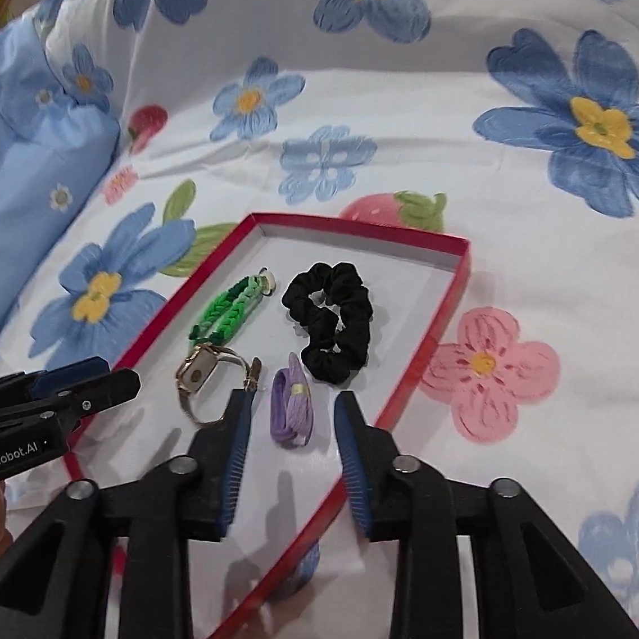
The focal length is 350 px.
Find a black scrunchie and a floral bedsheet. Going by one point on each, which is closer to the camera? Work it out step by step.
Black scrunchie: at (343, 288), depth ≈ 22.4 cm
Floral bedsheet: at (518, 90), depth ≈ 24.7 cm
Comparison: 22.4 < 24.7
Closer: black scrunchie
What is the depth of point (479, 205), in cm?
22.4
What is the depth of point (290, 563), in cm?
13.4
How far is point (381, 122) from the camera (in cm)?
31.3
